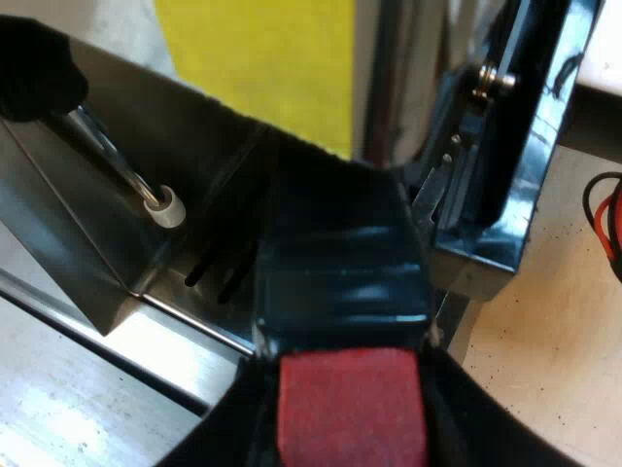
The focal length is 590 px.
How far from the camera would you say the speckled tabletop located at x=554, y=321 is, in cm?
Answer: The camera is 30.2 centimeters from the speckled tabletop located at x=554, y=321.
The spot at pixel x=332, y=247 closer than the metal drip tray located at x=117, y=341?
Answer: yes
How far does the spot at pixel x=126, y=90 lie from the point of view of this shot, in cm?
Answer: 19.4 centimeters from the camera.
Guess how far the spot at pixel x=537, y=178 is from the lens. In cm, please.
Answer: It's roughly 14.1 centimeters from the lens.
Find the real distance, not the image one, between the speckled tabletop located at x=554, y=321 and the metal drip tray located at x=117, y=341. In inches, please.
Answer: 8.3 inches
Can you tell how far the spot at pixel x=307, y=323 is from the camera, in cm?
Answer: Maybe 8.5 centimeters.
